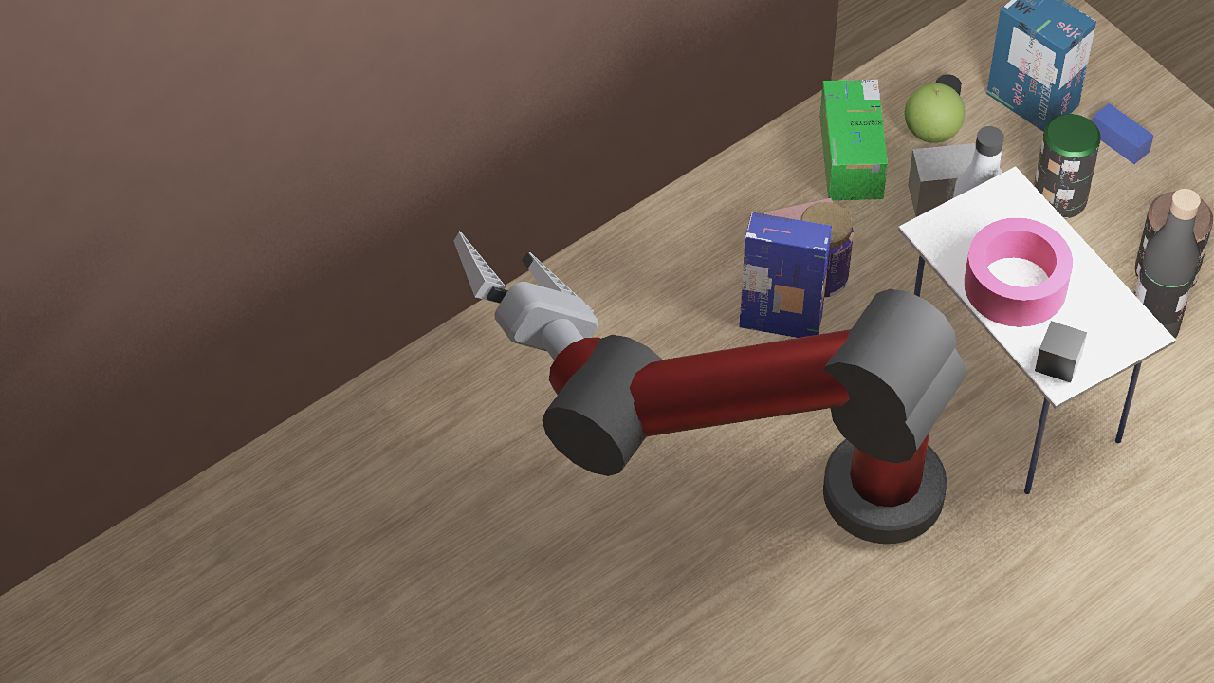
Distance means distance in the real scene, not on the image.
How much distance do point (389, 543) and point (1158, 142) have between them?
107.2 cm

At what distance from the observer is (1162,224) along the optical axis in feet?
10.76

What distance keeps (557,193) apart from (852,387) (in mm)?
1114

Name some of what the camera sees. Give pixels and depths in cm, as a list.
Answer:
- box (1040, 59): 341.9 cm

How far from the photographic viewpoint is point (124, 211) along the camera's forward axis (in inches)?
134.18

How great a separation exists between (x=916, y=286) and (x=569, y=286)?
0.42 metres

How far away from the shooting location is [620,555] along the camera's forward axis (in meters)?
3.15

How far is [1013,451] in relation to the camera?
10.595ft

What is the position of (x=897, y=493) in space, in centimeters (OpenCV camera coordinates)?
(31.5, 16.5, 312.4)

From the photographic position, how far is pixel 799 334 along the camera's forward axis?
3.31 m

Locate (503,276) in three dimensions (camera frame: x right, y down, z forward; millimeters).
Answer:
(-146, -92, 4063)

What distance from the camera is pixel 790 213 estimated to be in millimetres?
3398

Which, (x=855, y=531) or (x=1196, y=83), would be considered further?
(x=1196, y=83)

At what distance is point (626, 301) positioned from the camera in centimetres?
335.2

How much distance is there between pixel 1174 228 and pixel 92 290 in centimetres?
128.1

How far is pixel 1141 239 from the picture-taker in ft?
10.95

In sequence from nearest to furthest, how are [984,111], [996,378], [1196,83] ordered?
1. [996,378]
2. [984,111]
3. [1196,83]

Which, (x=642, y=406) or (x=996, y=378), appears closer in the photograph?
(x=642, y=406)
